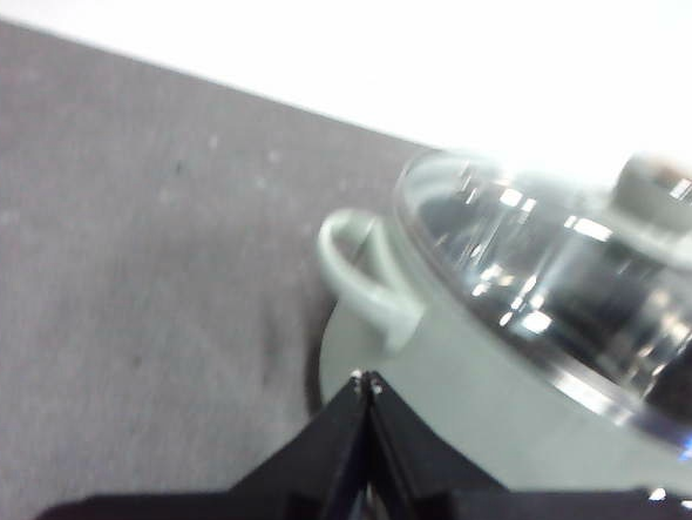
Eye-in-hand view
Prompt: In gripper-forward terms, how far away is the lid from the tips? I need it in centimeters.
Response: 18.3

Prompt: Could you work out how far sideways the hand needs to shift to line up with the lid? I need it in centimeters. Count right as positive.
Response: +15.6

